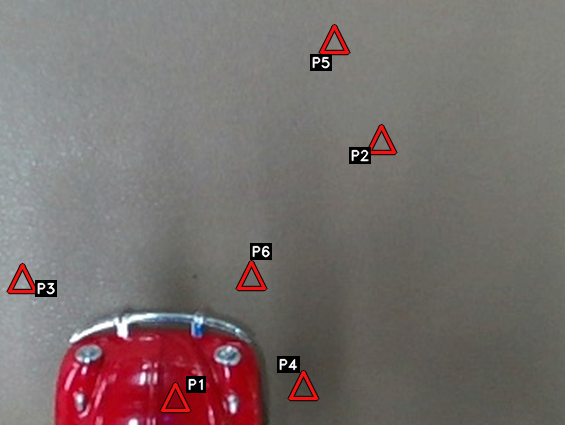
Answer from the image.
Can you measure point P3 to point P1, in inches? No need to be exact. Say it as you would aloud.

two inches

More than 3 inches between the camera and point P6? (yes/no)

yes

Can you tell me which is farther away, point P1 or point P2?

point P2

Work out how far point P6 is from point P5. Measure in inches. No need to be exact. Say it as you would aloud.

two inches

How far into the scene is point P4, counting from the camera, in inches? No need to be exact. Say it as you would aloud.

six inches

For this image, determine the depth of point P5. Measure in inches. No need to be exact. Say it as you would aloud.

six inches

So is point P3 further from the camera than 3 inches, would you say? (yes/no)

yes

